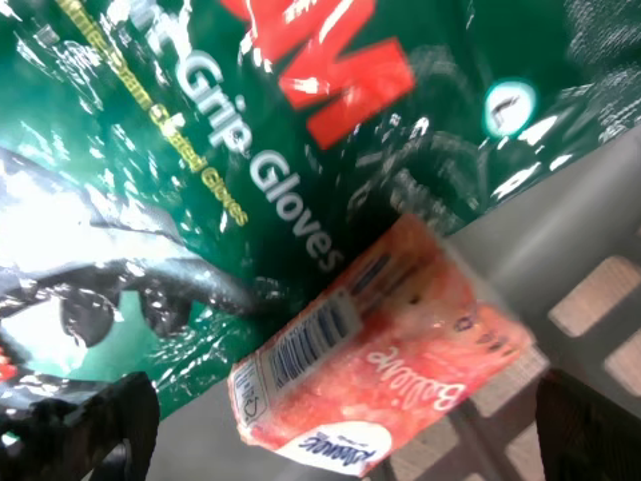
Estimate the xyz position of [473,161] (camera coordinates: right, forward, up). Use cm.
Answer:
(4.1, 11.4, 2.1)

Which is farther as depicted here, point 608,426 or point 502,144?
point 502,144

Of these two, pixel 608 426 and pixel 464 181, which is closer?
pixel 608 426

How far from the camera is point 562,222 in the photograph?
127mm

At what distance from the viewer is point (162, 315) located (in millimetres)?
122

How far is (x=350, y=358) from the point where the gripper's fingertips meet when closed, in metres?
0.01

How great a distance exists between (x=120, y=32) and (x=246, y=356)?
89 mm

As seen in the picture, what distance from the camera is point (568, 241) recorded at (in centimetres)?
12.8

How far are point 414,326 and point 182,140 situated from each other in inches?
2.77

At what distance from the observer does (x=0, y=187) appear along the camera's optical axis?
10.5 cm

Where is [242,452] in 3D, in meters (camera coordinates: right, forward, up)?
(-0.028, 0.157, -0.076)

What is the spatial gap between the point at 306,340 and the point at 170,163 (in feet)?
0.18

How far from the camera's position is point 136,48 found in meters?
0.10

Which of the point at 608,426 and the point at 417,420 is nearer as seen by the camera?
the point at 608,426

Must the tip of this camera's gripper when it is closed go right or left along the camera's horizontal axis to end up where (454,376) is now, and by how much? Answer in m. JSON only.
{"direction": "right", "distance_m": 0.028}

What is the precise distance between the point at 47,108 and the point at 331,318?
0.08 metres

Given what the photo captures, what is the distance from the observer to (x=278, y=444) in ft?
0.36

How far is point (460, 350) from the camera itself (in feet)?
0.33

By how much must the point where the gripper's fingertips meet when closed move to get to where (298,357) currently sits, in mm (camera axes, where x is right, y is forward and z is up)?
(-11, 19, 3)

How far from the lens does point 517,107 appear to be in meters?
0.11

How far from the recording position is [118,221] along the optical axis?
0.11 m

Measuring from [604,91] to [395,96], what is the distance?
5.7 centimetres

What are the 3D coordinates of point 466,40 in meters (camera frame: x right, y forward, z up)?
(0.035, 0.102, 0.048)

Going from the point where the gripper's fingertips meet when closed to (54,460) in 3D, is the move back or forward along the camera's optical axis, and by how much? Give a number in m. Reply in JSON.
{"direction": "back", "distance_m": 0.031}

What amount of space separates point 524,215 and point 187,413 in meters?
0.13
